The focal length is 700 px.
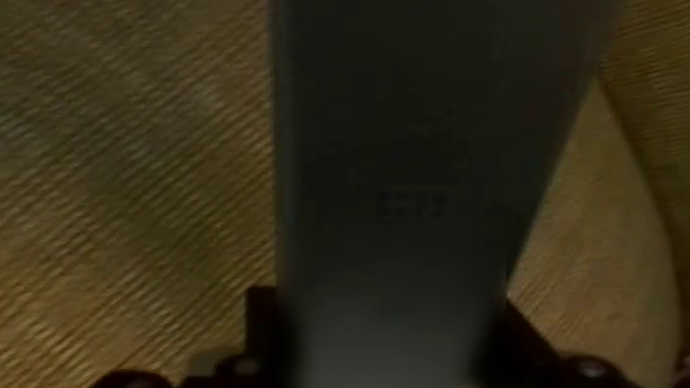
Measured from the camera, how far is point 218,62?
270 mm

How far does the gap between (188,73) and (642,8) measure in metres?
0.259

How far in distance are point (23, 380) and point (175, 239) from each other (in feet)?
0.238

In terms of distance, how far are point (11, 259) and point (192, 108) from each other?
0.086 metres

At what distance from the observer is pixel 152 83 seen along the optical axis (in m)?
0.258

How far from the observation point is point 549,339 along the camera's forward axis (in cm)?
34.4

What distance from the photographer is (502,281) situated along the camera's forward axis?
0.129 m

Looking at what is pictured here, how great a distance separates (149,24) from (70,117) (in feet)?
0.158

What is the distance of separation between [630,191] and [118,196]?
0.299 m

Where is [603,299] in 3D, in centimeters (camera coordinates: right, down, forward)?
(12.7, 5.4, 36.9)

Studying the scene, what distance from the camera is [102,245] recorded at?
23.7cm

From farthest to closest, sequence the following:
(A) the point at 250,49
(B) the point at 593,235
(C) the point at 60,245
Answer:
1. (B) the point at 593,235
2. (A) the point at 250,49
3. (C) the point at 60,245

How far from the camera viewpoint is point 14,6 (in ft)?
0.821

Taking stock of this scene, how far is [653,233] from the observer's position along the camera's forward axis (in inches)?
17.56

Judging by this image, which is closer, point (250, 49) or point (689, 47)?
point (250, 49)

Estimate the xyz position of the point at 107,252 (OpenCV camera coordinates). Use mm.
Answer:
(-83, 20, 238)

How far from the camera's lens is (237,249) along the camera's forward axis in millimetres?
259

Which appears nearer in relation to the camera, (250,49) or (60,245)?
(60,245)

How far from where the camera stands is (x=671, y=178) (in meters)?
0.460

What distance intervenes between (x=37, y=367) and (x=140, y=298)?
0.042m

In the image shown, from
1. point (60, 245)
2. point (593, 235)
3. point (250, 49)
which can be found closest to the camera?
point (60, 245)

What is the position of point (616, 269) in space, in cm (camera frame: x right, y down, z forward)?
(13.6, 4.0, 38.0)
